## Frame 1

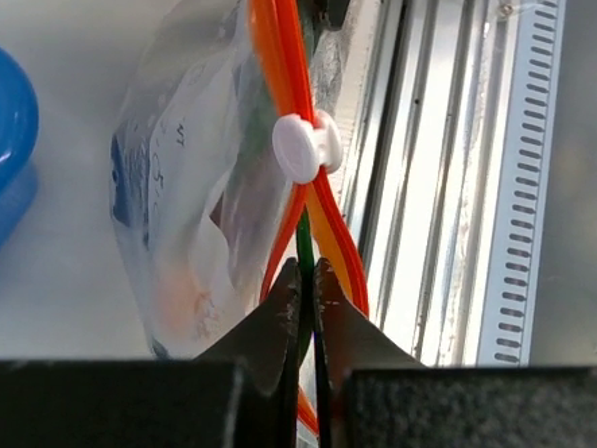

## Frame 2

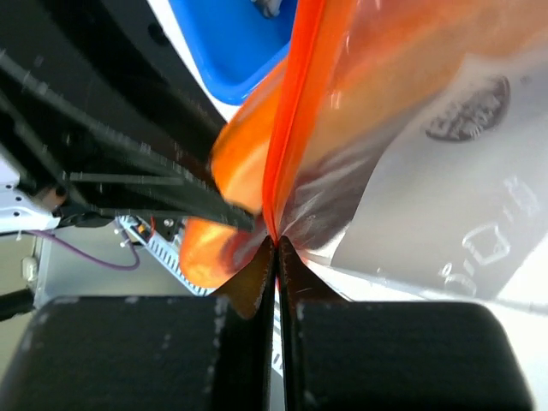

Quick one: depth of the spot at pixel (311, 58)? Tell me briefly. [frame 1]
0.125 m or so.
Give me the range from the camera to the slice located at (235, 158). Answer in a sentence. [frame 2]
The depth is 0.136 m.
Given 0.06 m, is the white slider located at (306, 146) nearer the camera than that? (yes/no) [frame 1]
no
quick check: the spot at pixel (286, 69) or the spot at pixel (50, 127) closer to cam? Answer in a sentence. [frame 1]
I'd say the spot at pixel (286, 69).
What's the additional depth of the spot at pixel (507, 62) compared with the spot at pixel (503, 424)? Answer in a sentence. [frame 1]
My estimate is 0.380 m.
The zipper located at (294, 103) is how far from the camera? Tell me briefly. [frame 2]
Looks like 0.116 m.
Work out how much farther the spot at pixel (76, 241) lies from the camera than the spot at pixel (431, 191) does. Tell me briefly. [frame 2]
Around 0.530 m deeper.
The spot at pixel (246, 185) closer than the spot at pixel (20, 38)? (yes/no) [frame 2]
no
